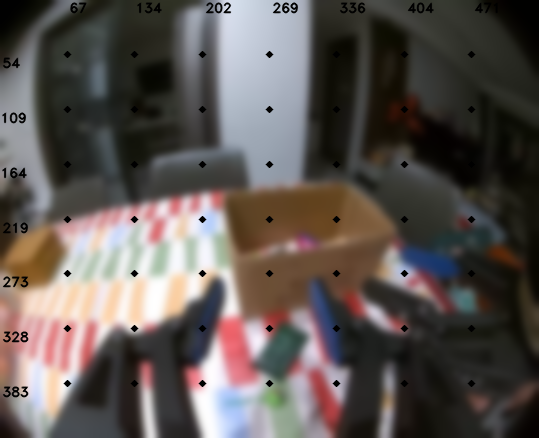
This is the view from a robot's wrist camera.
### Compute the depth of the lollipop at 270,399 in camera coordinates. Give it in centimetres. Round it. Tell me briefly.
Close to 19 cm.

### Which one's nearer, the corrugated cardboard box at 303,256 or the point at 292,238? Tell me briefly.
Closer: the corrugated cardboard box at 303,256

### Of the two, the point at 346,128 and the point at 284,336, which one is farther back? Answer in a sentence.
That would be the point at 346,128.

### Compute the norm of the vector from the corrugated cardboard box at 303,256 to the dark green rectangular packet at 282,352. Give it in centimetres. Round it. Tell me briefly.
About 15 cm.

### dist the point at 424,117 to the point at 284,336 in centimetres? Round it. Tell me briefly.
About 312 cm, straight-line.

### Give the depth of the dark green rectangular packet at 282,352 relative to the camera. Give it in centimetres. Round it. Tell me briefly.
Somewhere near 25 cm.

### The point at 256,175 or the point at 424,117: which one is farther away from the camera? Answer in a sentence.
The point at 424,117 is farther.

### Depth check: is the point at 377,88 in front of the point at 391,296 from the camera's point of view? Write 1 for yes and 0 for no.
0

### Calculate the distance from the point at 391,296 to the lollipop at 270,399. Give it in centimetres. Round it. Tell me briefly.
20 cm or so.

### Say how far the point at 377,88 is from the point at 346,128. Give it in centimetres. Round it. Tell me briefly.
About 81 cm apart.

